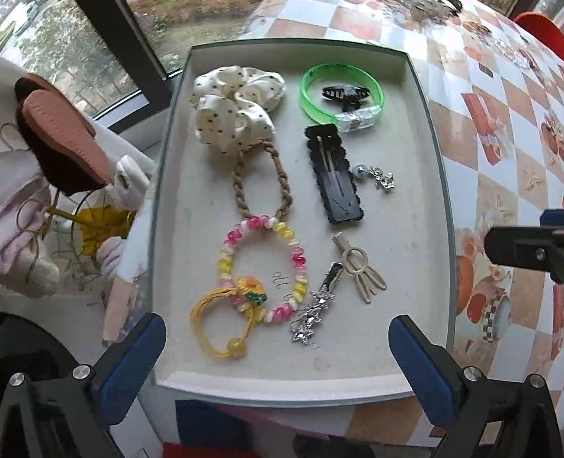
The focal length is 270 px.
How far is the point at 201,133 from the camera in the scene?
176 mm

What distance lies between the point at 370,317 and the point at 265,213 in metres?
0.110

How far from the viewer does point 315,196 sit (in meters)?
0.199

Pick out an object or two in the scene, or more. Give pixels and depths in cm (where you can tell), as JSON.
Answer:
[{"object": "shallow grey tray", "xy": [432, 151], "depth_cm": 18.2}, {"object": "black snap clip", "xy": [333, 172], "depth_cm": 19.7}, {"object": "green bangle", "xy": [311, 110]}, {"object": "beige clip", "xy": [359, 268], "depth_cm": 18.8}, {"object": "silver star clip", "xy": [311, 315], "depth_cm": 18.0}, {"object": "bead bracelet", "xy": [261, 263]}]

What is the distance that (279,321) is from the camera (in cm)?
18.1

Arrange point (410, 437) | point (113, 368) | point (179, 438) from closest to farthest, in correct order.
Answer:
1. point (113, 368)
2. point (410, 437)
3. point (179, 438)

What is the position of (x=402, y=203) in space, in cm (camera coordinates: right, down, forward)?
(9.7, -2.1, 19.9)

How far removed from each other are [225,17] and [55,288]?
1633mm

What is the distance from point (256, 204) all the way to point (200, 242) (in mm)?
52

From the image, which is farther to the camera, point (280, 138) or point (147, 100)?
point (147, 100)

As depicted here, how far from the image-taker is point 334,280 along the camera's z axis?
0.186 metres

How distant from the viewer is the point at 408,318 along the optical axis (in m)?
0.098

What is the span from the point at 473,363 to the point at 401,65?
0.287 meters

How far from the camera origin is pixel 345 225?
0.640ft

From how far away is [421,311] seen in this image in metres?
0.182

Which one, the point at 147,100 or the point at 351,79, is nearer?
the point at 351,79

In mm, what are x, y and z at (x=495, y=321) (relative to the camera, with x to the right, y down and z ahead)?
(198, 83, 177)

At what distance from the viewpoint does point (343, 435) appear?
0.536 feet
